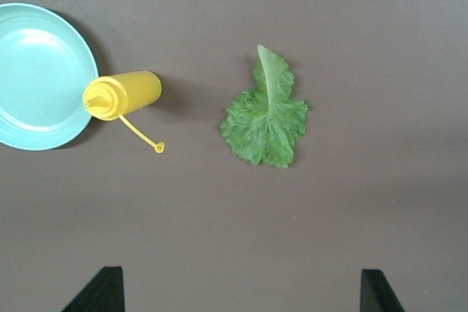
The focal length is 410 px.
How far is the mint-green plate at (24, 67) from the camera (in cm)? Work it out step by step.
Real span ≈ 19.8 cm
Edge pixels: (12, 145), (34, 5)
Apparent span = √((34 − 12)² + (145 − 5)²) = 142 px
Depth = focal length × real span / apparent span = 410 × 19.8 / 142 = 57.2 cm
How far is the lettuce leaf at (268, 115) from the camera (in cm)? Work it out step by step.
Real span ≈ 14.1 cm
Edge pixels: (246, 160), (291, 71)
Apparent span = √((291 − 246)² + (160 − 71)²) = 100 px
Depth = focal length × real span / apparent span = 410 × 14.1 / 100 = 57.8 cm
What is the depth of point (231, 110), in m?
0.572
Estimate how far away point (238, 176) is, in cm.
59.7
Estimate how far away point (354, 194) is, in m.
0.599
